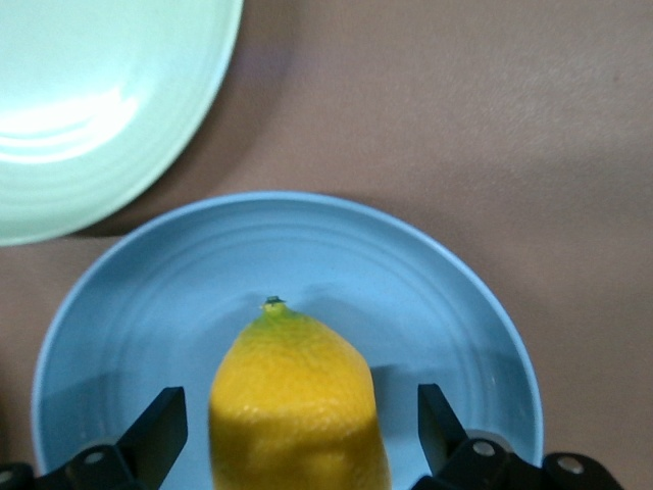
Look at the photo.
Query: Say the depth of the blue plate at (x=408, y=296).
Result: 15.4 cm.
Query: What's the depth to the lemon at (x=297, y=398)?
Result: 11.9 cm.
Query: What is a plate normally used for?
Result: A plate is normally used for holding or serving food.
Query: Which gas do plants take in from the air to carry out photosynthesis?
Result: Plants take in carbon dioxide for photosynthesis.
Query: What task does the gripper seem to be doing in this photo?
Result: It seems to be picking up or putting down a yellow fruit at a plate.
Query: In terms of distance to the camera, which is greater: the spot at (x=275, y=132) or the spot at (x=219, y=388)?
Result: The spot at (x=275, y=132).
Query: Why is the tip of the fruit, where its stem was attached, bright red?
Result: It isn't red; it's green.
